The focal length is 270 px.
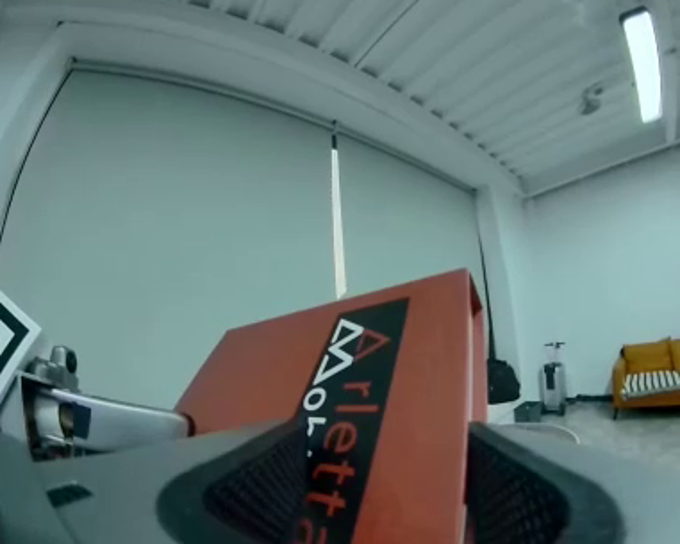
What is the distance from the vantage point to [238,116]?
1481 millimetres

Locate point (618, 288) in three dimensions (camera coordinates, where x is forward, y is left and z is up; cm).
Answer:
(196.3, -296.3, -11.9)

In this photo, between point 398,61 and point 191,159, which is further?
point 398,61

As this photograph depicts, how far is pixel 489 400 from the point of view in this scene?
1899mm

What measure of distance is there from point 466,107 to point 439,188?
0.753 meters

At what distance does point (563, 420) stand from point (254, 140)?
11.611 ft

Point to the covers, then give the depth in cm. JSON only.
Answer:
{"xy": [350, 421], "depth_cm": 9.6}

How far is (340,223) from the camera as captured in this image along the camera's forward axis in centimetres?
165.9

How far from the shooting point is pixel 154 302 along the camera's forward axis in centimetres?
107.8

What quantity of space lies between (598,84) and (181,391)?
344.7 centimetres

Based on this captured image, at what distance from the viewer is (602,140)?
6.261ft

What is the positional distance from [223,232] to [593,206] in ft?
11.965

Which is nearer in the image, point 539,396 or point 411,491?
point 411,491

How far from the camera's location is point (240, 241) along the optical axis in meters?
1.335

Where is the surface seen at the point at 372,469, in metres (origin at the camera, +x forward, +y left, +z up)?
(0.077, -0.009, -0.067)

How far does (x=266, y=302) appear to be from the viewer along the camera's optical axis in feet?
4.353

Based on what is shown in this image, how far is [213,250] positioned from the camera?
125.9cm
